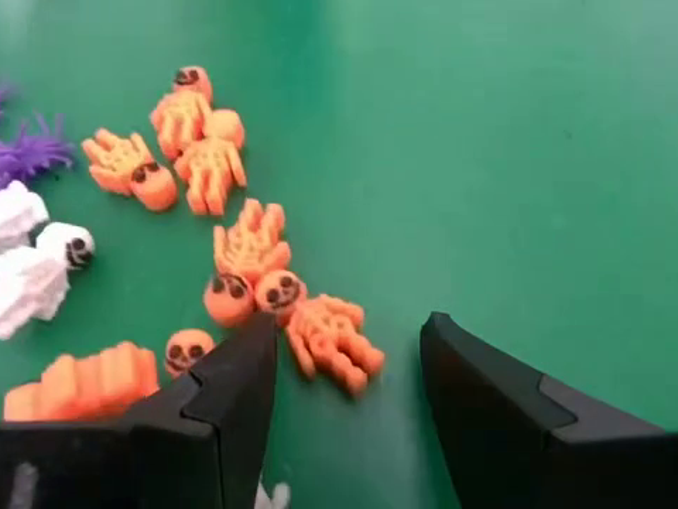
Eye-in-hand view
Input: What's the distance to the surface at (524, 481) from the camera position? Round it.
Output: 7 cm
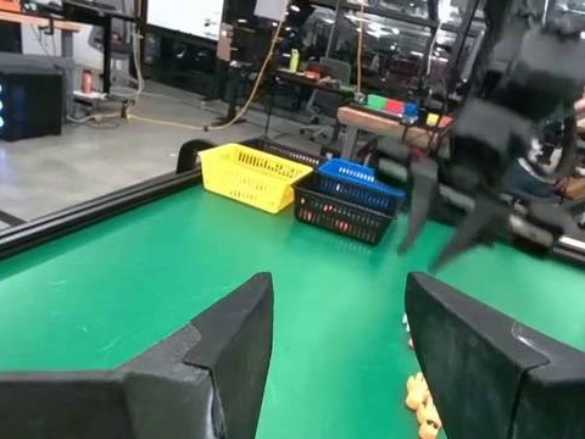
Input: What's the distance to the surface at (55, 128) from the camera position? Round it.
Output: 372 cm
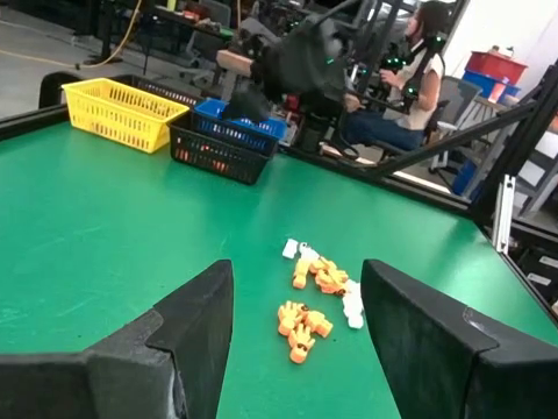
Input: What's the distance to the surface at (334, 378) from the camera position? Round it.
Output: 29 cm
